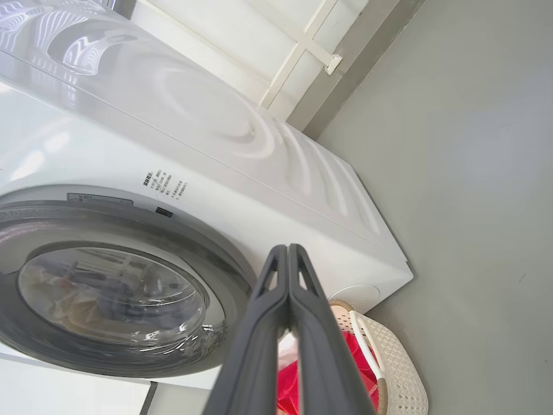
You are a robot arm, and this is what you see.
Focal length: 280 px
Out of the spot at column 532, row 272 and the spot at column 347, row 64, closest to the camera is the spot at column 532, row 272.
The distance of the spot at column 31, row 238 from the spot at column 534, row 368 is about 25.5 inches.
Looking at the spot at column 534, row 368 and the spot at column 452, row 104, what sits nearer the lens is the spot at column 534, row 368.
